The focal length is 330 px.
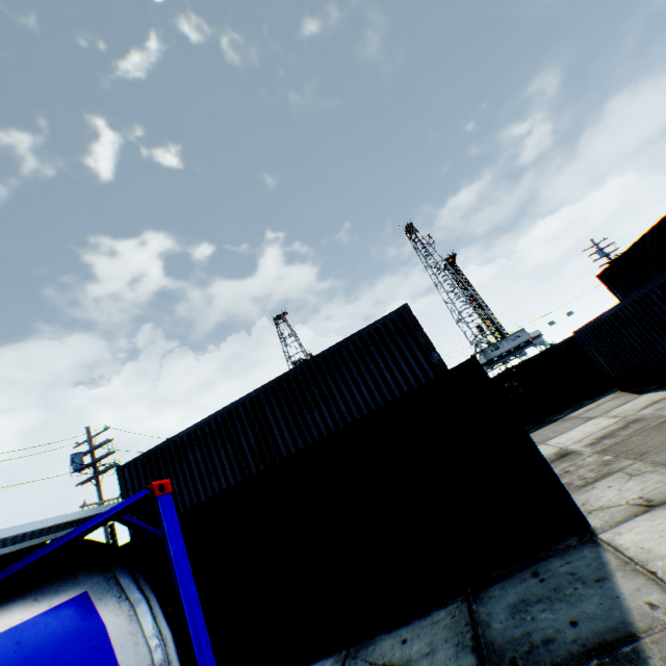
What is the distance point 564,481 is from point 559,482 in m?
2.70

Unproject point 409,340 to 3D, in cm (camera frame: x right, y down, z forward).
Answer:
(247, 25, 1075)

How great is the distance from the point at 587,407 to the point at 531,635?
1387 centimetres

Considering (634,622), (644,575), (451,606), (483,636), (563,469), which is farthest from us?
(563,469)

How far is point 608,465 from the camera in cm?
693

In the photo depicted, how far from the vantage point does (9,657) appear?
1.96 m

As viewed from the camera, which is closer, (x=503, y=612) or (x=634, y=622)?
(x=634, y=622)

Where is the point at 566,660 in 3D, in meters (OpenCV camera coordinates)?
(2.13, 2.98, 3.03)

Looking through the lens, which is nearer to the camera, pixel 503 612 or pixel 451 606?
pixel 503 612

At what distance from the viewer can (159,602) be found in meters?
2.88

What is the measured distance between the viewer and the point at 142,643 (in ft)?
8.30

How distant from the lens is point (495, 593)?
4.57 meters

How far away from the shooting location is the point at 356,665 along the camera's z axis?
180 inches

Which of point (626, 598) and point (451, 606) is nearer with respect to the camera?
point (626, 598)

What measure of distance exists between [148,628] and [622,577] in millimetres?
4795

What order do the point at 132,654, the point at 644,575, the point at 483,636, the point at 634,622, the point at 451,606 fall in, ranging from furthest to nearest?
the point at 451,606 → the point at 483,636 → the point at 644,575 → the point at 634,622 → the point at 132,654

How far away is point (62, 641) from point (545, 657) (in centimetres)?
407

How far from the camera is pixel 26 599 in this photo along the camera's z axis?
7.43 feet

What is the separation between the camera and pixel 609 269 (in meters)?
22.3

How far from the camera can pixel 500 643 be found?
11.9 ft

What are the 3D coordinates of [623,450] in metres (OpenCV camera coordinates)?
(6.41, 2.58, 7.34)

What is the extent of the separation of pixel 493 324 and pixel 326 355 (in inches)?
1990

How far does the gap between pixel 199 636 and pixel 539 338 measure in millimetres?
55376
